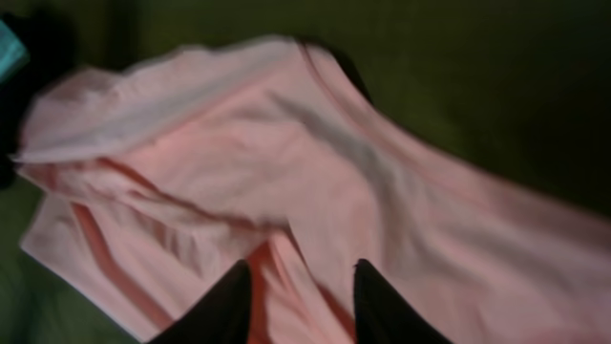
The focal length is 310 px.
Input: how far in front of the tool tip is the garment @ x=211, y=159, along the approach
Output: 19.9 cm
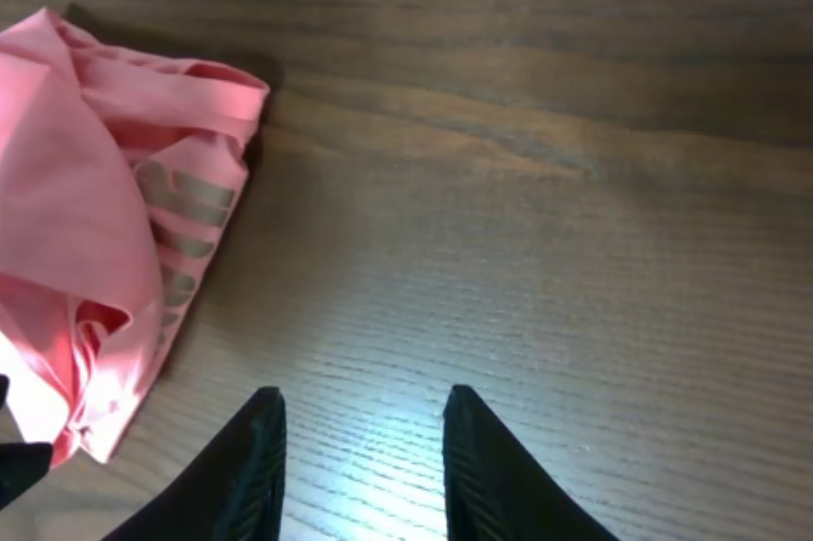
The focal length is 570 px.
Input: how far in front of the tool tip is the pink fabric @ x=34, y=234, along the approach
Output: 12.7 cm
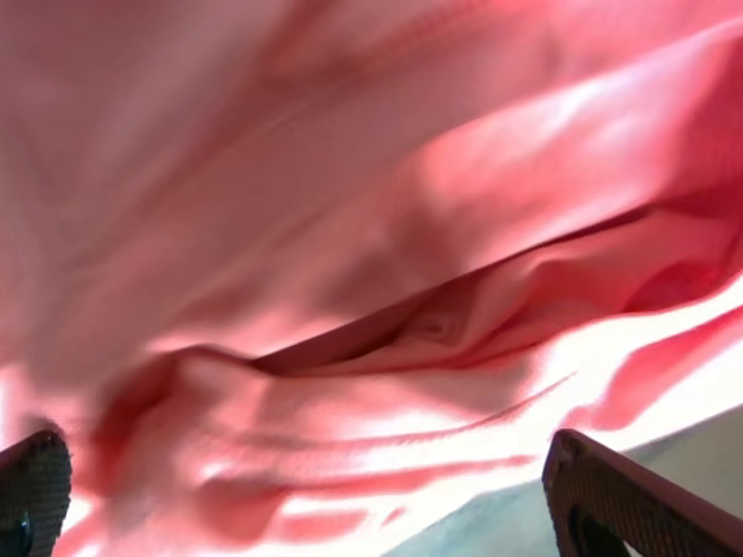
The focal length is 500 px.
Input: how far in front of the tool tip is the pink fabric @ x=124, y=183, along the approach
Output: 3.6 cm
